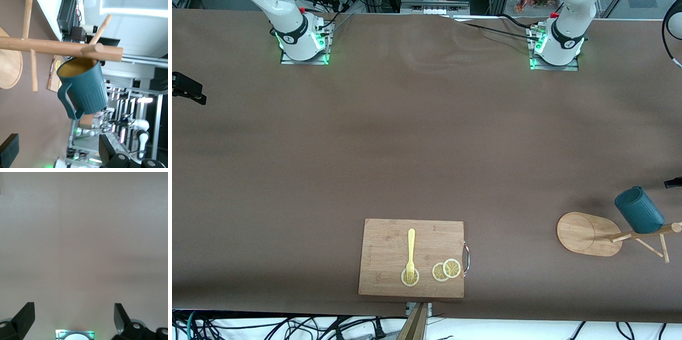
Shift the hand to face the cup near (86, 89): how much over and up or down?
4.2 centimeters right / 4.9 centimeters up
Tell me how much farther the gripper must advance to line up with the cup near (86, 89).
around 7.6 centimeters
